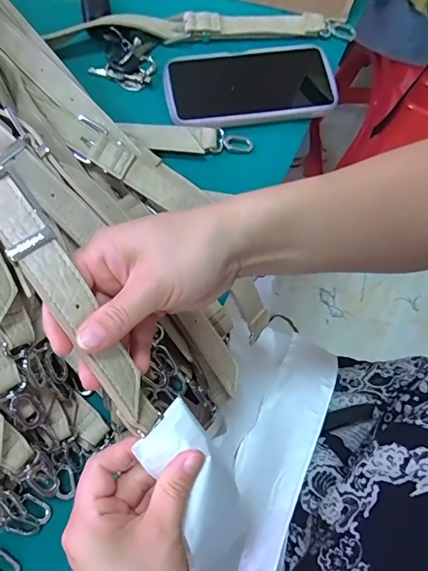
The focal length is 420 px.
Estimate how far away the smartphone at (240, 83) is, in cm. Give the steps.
Opposite edges: (166, 98), (334, 79)
Actual span across the view ≈ 17.3 cm
Apparent span = √((334 - 166)² + (98 - 79)²) = 169 px
Distance from the camera = focal length × actual span / apparent span = 420 × 17.3 / 169 = 43.0 cm
